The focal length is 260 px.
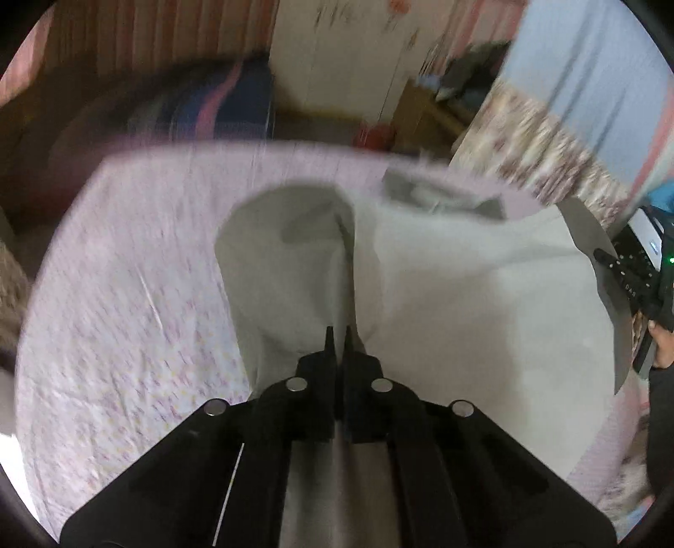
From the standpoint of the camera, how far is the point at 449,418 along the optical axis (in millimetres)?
67

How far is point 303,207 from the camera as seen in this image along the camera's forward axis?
19.0cm

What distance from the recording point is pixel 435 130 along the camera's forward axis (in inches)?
62.12

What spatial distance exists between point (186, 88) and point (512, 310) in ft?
5.590

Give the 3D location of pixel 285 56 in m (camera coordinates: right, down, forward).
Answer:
(-0.463, -1.898, 1.686)

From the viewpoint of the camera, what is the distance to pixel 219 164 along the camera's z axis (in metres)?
0.315

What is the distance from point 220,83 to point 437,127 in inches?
57.58

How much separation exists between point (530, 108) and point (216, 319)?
26.75 inches

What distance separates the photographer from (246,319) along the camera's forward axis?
15.9 centimetres

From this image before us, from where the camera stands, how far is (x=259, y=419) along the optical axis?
0.064 metres

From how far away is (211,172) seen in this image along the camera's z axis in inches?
11.88

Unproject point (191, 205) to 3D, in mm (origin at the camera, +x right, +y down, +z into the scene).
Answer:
(-170, -77, 261)

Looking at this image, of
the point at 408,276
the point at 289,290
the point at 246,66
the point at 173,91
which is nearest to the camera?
the point at 289,290

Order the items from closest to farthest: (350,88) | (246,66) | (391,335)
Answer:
(391,335) < (246,66) < (350,88)

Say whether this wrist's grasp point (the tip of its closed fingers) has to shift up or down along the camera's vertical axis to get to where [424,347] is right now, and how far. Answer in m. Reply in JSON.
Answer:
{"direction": "down", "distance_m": 0.024}

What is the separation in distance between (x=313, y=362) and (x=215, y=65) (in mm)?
2470

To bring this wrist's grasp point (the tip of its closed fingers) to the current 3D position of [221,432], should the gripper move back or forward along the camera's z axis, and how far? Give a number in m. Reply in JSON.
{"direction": "back", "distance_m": 0.071}

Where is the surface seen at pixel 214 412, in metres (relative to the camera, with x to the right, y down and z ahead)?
(-0.039, 0.044, 0.066)

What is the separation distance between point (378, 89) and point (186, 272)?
264.1 centimetres

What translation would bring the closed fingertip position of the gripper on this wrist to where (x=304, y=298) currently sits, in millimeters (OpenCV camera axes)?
(-19, -19, 20)

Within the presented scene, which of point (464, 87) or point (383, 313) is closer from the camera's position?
point (383, 313)

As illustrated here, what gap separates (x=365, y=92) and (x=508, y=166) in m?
2.190

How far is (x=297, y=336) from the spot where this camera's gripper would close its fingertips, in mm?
25

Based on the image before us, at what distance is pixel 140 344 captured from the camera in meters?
0.161

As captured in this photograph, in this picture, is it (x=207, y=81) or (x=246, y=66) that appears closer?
(x=207, y=81)

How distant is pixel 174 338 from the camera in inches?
6.89
